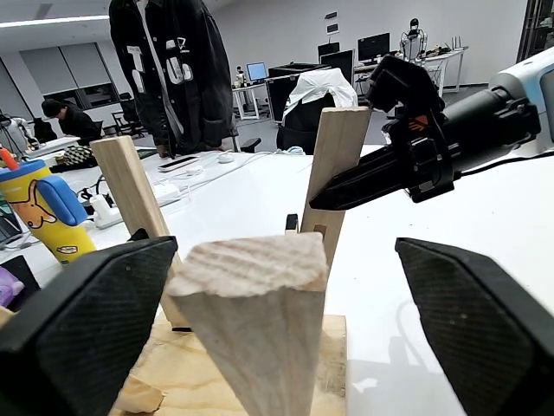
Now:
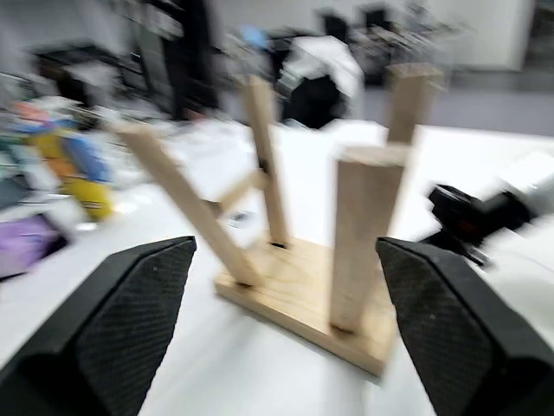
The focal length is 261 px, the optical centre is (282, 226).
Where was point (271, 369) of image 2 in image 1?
out of view
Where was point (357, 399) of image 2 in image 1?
out of view
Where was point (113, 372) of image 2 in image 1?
on the gripper
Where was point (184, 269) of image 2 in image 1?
on the gripper
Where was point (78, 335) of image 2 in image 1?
on the gripper
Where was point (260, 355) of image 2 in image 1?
out of view
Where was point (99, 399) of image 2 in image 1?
on the gripper
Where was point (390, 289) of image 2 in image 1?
on the gripper
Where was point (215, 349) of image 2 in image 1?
out of view
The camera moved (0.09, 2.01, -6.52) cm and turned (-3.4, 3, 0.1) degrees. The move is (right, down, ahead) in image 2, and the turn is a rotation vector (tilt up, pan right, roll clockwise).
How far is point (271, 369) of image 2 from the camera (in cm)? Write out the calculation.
In image 1: out of view, so can't triangulate
Depth by eye: about 27.5 cm
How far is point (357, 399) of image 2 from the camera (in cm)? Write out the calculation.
In image 1: out of view, so can't triangulate
Depth by eye: about 24.4 cm
